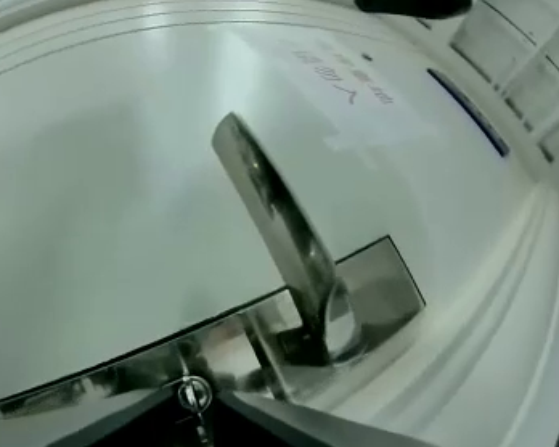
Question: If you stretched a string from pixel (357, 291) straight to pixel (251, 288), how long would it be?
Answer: 3.1in

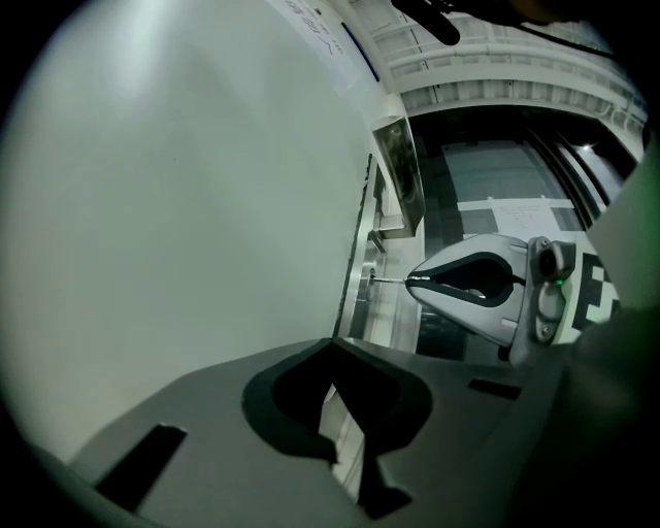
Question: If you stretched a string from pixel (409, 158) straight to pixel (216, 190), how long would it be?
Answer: 5.2in

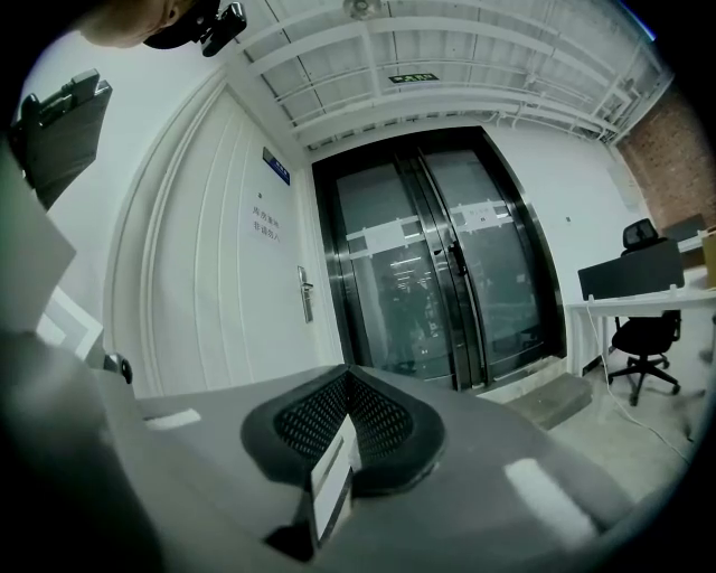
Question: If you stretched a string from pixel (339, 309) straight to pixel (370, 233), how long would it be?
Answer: 27.4in

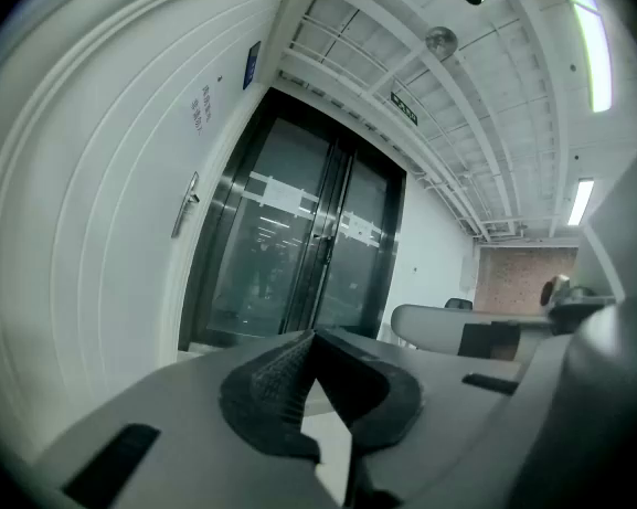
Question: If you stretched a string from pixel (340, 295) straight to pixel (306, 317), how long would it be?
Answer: 16.0in

